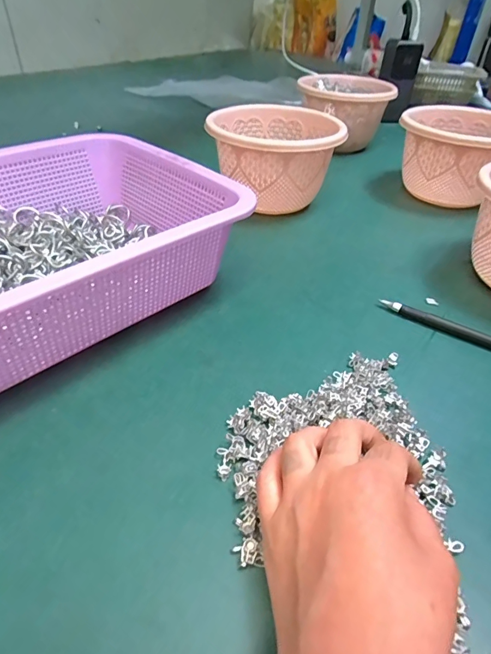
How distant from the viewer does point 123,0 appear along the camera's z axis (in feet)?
5.537

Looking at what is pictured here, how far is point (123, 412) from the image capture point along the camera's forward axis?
244 millimetres

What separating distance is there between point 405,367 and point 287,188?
0.231 meters

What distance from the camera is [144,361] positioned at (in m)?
0.272

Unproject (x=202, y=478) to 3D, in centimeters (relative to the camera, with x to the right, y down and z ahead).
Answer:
(-2.3, 8.1, 21.5)

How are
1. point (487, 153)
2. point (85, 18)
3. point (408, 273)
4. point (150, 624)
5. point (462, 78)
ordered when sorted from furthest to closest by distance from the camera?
point (85, 18), point (462, 78), point (487, 153), point (408, 273), point (150, 624)

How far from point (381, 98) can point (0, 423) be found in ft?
1.993

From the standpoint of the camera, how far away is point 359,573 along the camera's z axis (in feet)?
0.435

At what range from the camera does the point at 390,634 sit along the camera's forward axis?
12.1cm

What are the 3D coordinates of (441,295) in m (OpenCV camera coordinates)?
(0.168, -0.027, 0.345)

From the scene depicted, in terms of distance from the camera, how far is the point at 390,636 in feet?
0.395

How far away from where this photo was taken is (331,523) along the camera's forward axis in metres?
0.147

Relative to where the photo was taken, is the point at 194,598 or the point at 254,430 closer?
the point at 194,598

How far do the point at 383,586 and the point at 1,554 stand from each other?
16.6cm

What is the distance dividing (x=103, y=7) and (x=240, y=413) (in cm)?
205.1

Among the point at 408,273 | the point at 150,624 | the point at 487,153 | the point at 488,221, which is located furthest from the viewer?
the point at 487,153

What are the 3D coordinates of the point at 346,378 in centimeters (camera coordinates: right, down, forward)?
(6.6, 3.4, 26.5)

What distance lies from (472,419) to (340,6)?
2197 mm

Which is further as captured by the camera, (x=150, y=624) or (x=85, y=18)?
(x=85, y=18)

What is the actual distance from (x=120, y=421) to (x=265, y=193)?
11.22 inches

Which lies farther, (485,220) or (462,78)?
(462,78)

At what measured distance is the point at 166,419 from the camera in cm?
24.1

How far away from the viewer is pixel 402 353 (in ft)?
0.967
